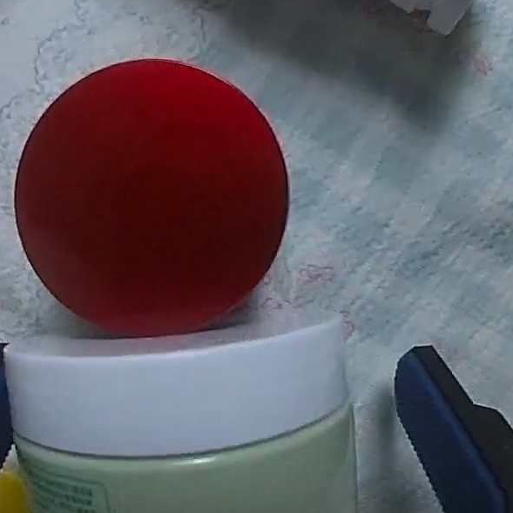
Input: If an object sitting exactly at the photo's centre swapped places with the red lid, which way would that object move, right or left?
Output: left
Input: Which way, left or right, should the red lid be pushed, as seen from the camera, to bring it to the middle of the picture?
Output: right
